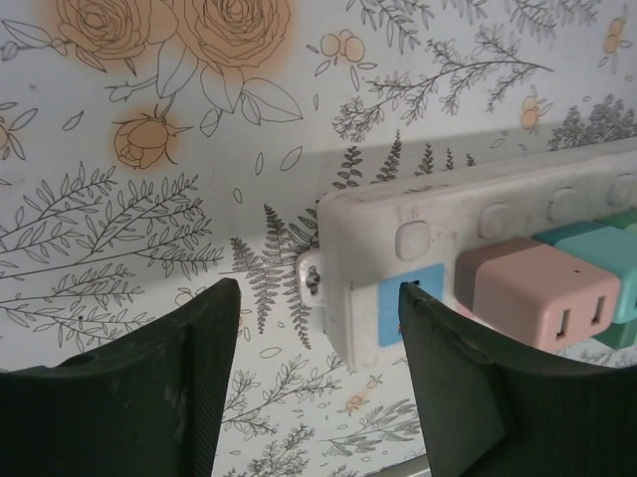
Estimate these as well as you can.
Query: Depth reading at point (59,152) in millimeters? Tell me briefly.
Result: 130 mm or so.
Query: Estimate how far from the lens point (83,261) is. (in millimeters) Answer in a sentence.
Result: The depth is 144 mm.
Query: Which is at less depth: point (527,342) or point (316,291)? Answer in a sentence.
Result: Point (527,342) is nearer the lens.
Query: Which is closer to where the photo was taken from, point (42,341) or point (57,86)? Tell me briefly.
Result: Point (57,86).
